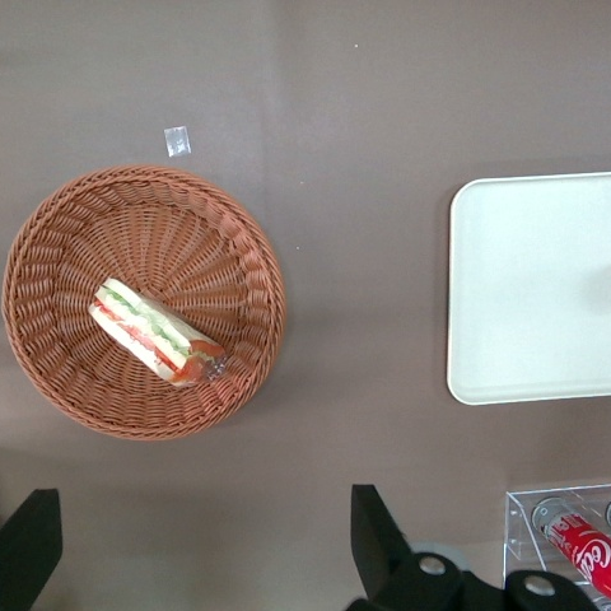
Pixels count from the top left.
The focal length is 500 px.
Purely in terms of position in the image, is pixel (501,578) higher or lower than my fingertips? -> Lower.
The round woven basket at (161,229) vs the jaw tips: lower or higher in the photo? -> Higher.
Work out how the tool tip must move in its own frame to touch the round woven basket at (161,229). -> Left by 7.2 cm / up by 7.9 cm / forward by 40.0 cm.
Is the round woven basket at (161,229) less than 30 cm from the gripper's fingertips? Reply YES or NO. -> NO.
